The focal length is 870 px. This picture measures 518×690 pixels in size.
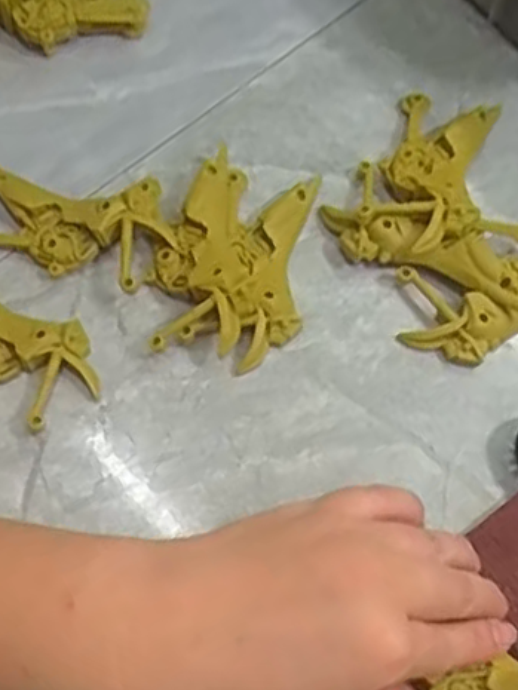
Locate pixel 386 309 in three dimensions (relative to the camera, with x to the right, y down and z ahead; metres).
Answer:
(0.059, -0.016, 0.408)

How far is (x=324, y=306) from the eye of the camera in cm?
40.9

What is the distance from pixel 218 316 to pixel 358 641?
172 mm

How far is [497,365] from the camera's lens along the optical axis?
0.397 meters

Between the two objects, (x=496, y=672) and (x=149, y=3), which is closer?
(x=496, y=672)

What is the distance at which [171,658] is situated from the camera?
255 millimetres

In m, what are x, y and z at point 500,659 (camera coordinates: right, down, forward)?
(0.090, 0.117, 0.314)

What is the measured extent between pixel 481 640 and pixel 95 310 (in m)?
0.221

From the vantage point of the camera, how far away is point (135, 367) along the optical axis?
391 mm

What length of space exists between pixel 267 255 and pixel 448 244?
0.082 m

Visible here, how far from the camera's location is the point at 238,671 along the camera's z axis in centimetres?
25.4

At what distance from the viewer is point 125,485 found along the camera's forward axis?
1.197ft

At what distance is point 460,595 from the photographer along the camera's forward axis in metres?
0.296

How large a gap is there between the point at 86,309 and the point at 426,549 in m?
0.193

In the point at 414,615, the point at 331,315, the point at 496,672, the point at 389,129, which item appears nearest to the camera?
the point at 414,615

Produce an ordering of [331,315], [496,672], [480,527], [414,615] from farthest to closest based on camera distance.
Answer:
[331,315] > [480,527] > [496,672] > [414,615]

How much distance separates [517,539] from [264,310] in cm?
14.6

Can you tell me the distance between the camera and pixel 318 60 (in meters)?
0.477

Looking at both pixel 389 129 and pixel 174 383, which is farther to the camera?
pixel 389 129

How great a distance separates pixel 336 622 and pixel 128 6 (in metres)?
0.340

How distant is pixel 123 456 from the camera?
1.215 ft

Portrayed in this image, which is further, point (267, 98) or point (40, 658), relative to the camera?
point (267, 98)

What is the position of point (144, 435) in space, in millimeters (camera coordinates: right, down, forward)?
(-50, 39, 375)
